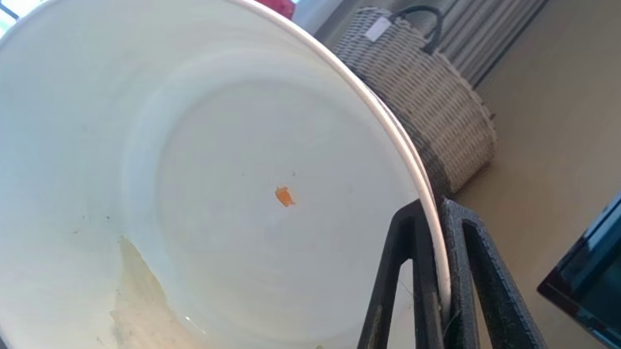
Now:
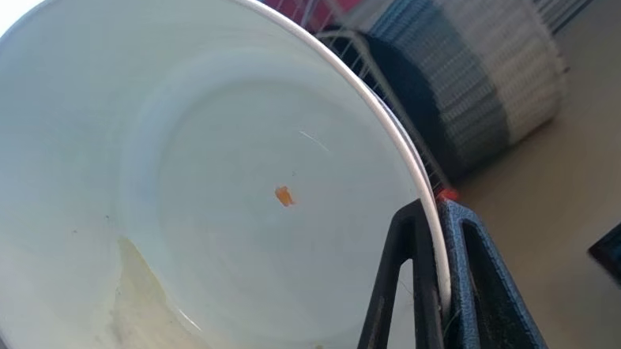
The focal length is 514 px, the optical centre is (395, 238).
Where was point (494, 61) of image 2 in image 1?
[422, 118]
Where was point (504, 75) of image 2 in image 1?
[433, 129]
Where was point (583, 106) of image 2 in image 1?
[514, 148]
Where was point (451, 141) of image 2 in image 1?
hidden
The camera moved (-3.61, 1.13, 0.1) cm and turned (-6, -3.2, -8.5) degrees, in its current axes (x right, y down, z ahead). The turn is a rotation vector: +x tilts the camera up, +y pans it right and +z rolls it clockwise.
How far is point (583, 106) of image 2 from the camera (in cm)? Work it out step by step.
Match in image 1: (514, 148)
Lens distortion: small
Corrected for the turn = (514, 148) rotated by (6, 3.2, 8.5) degrees = (564, 111)
Disparity in x = 564 - 583 = -19 px
Pixels from centre = 564 - 395 = 169 px
Depth = (focal length · move right - pixels from centre · move ahead) / disparity = (514 · (-3.61) - 169 · 0.1) / (-19) = (-1855.54 - 16.9) / (-19) = -1872.44 / (-19) = 98.5 cm
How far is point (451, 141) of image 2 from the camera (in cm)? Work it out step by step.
Match in image 1: hidden, so can't triangulate
Estimated depth ≈ 93.2 cm
